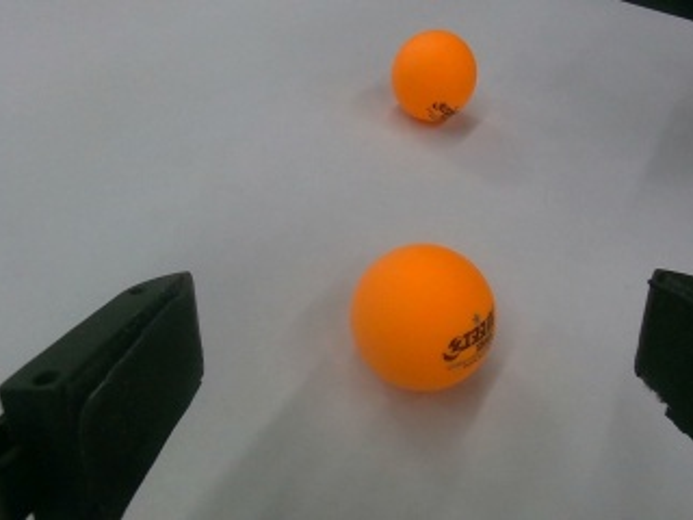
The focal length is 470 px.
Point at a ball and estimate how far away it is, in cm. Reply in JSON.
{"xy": [421, 315], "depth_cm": 11.2}
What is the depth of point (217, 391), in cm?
13.1
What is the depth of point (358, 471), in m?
0.12
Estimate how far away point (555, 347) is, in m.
0.15
